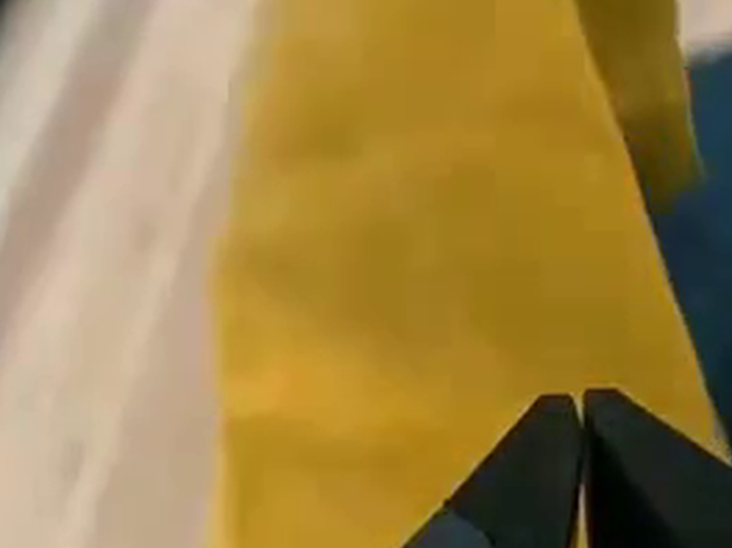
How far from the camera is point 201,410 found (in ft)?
1.071

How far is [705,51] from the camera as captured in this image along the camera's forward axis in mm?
351

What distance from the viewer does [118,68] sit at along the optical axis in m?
0.438

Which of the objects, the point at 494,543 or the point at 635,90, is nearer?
the point at 494,543

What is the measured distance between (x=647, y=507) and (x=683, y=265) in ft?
0.807

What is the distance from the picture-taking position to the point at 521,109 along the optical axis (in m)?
0.150

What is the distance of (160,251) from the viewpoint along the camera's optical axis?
1.218 feet

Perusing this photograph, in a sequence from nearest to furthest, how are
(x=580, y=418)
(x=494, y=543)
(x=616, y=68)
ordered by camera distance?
1. (x=494, y=543)
2. (x=580, y=418)
3. (x=616, y=68)

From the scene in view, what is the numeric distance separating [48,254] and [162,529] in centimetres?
13.6

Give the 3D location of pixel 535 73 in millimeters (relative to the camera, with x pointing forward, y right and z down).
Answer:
(148, 28, -33)

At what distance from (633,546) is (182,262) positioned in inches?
11.90

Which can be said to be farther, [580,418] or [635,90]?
[635,90]

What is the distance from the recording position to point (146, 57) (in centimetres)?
43.7

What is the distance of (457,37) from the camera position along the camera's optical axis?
14.7cm

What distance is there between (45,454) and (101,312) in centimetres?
5.7

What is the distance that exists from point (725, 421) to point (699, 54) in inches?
6.31

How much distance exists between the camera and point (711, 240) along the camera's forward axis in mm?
305

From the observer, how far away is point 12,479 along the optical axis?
1.095 ft

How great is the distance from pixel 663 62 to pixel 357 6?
83mm

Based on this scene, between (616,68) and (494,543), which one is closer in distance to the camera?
(494,543)

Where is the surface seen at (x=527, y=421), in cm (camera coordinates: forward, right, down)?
(9.2, 1.7, 1.5)

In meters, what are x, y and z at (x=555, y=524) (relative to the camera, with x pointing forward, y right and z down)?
(0.068, 0.015, 0.019)

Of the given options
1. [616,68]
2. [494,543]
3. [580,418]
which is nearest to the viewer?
[494,543]
